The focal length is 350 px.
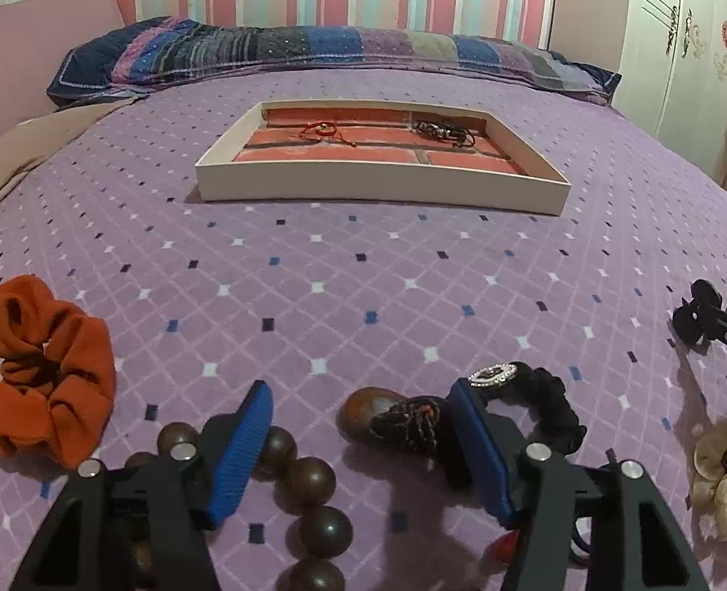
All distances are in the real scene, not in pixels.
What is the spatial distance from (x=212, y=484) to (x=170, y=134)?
20.94 inches

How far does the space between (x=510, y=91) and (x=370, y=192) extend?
2.938ft

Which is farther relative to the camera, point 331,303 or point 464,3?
point 464,3

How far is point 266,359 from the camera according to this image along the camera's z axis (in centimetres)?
15.9

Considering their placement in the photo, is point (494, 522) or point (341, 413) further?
point (341, 413)

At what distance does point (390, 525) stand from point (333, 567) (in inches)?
1.14

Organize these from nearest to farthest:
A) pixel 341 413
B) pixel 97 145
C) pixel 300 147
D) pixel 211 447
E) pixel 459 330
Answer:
1. pixel 211 447
2. pixel 341 413
3. pixel 459 330
4. pixel 300 147
5. pixel 97 145

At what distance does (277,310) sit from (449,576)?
0.496 ft

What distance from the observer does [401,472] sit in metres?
0.124

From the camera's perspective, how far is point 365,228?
24.6 centimetres

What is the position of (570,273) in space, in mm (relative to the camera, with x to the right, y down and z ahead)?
(153, -16, 223)

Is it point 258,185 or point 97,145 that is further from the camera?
point 97,145

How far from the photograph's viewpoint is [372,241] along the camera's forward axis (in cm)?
23.3

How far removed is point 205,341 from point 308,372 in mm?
57

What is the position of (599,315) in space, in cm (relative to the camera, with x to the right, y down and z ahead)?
(15.8, 1.4, 19.2)

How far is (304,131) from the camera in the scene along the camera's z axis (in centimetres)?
40.6

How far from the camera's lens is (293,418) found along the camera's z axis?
0.456 feet

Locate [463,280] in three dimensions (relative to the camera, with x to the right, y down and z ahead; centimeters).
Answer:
(6.2, -0.9, 20.8)

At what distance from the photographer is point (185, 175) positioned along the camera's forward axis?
1.024 feet

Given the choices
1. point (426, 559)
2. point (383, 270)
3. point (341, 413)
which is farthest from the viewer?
point (383, 270)

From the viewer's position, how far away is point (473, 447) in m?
0.086

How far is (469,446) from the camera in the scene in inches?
3.50

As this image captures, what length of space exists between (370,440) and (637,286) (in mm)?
246
